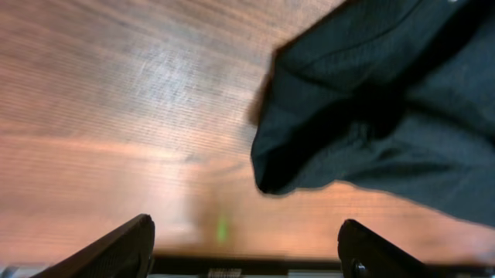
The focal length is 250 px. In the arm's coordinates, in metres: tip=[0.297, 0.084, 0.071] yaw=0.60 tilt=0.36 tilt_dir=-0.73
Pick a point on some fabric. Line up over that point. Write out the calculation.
Fabric: pixel (377, 122)
Spot straight below the gripper: (235, 99)
Error right in the image ~ 0.093 m
Error up in the image ~ -0.019 m
Image right, in the arm's axes = (cos(yaw), sin(yaw)) = (cos(0.60), sin(0.60)) = (0.825, 0.565)
Image up, in the arm's axes = (-sin(yaw), cos(yaw)) = (-0.565, 0.825)
Move = error right * image right + error up * image up = 0.093 * (0.825, 0.565) + (-0.019) * (-0.565, 0.825) = (0.087, 0.037) m
Target = tip + move = (0.297, 0.084) + (0.087, 0.037) = (0.384, 0.121) m
Distance to move = sqrt(0.087**2 + 0.037**2) = 0.095 m
Lined up already (within 0.02 m)? 0.095 >= 0.02, so no
